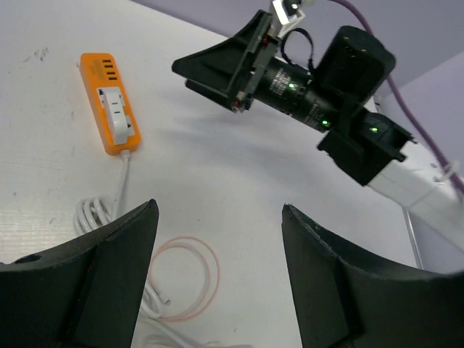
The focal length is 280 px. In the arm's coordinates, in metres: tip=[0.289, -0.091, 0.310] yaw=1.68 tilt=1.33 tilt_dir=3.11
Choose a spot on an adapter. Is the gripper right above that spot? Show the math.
Adapter: at (114, 119)
Spot straight below the gripper: (119, 262)
Offset right in the image ≈ -0.045 m
Offset up in the image ≈ 0.183 m
Image right, in the arm's axes = (cos(yaw), sin(yaw)) = (cos(1.68), sin(1.68)) = (-0.109, 0.994)
Image up, in the arm's axes = (-sin(yaw), cos(yaw)) = (-0.994, -0.109)
Move = offset right * image right + offset up * image up = -0.045 * (-0.109, 0.994) + 0.183 * (-0.994, -0.109) = (-0.177, -0.065) m
New position = tip + move = (0.289, -0.091) + (-0.177, -0.065) = (0.112, -0.156) m
Distance to move = sqrt((-0.177)^2 + (-0.065)^2) = 0.189 m
Lined up (within 0.02 m)? 0.189 >= 0.02, so no
